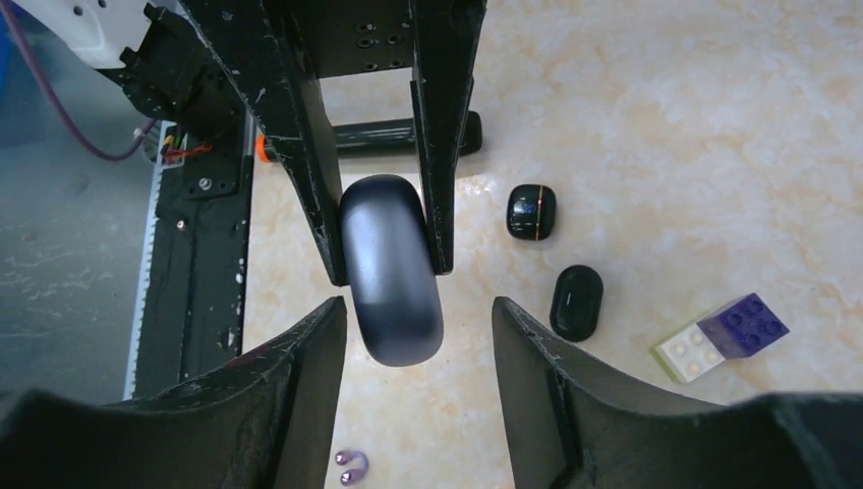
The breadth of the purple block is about 4 cm.
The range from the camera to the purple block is 29 cm.
